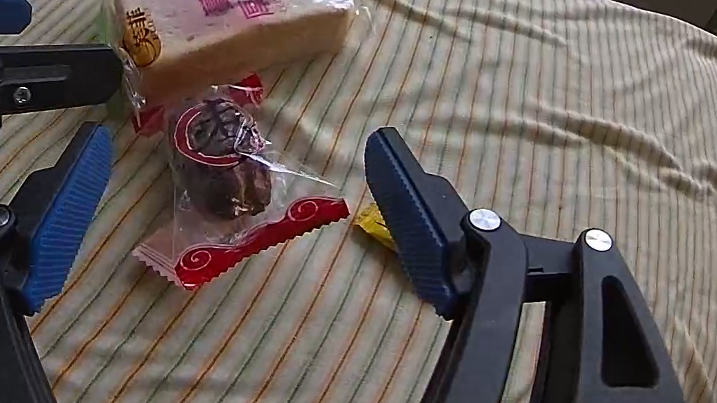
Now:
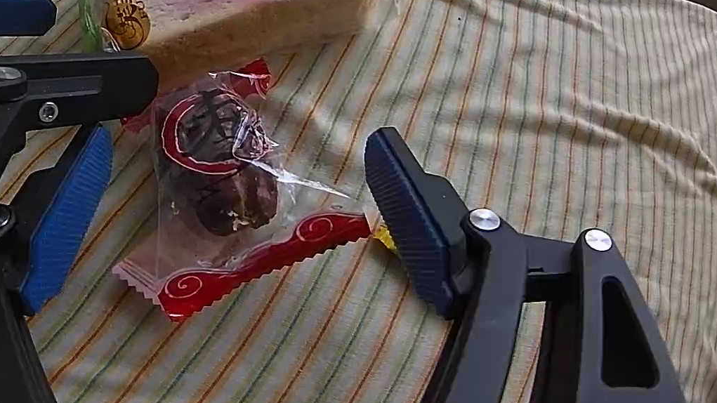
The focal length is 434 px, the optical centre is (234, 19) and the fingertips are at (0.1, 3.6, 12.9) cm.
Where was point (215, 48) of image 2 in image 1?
[217, 64]
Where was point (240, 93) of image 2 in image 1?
[238, 102]
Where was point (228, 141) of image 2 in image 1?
[230, 139]
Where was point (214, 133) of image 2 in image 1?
[218, 133]
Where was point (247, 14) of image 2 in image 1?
[243, 36]
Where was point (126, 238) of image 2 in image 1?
[144, 225]
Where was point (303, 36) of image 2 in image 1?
[291, 54]
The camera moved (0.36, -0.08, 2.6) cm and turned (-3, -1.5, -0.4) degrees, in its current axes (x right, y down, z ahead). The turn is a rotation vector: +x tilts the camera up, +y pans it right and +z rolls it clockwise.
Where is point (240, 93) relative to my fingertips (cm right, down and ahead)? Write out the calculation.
Same point in image 1: (238, 102)
Lens distortion: small
With the camera's turn undone = (238, 102) rotated by (3, 1.5, 0.4) degrees = (249, 79)
Shift in y = 79 - 93 = -14 px
Pixels from centre = 79 - 19 = 60 px
Depth = (focal length * move down - pixels from centre * move ahead) / shift = (434 * (-0.08) - 60 * 2.6) / (-14) = (-34.72 - 156) / (-14) = -190.72 / (-14) = 13.6 cm
Right of the camera = (x - centre x) * depth / focal length = (240 - 234) * 13.6 / 434 = 0.2 cm
Down from the camera = (y - centre y) * depth / focal length = (93 - 19) * 13.6 / 434 = 2.3 cm
Offset = (right, down, depth) - fingertips = (0.2, 2.3, 13.6) - (0.1, 3.6, 12.9) = (0.1, -1.3, 0.7) cm
Between the fingers? maybe
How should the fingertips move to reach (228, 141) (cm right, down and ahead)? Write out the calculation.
Same point in image 1: (230, 139)
Lens distortion: small
With the camera's turn undone = (230, 139) rotated by (3, 1.5, 0.4) degrees = (241, 115)
Shift in y = 115 - 141 = -26 px
Pixels from centre = 115 - 19 = 96 px
Depth = (focal length * move down - pixels from centre * move ahead) / shift = (434 * (-0.08) - 96 * 2.6) / (-26) = (-34.72 - 249.6) / (-26) = -284.32 / (-26) = 10.9 cm
Right of the camera = (x - centre x) * depth / focal length = (228 - 234) * 10.9 / 434 = -0.2 cm
Down from the camera = (y - centre y) * depth / focal length = (141 - 19) * 10.9 / 434 = 3.1 cm
Offset = (right, down, depth) - fingertips = (-0.2, 3.1, 10.9) - (0.1, 3.6, 12.9) = (-0.3, -0.5, -2.0) cm
Between the fingers? yes
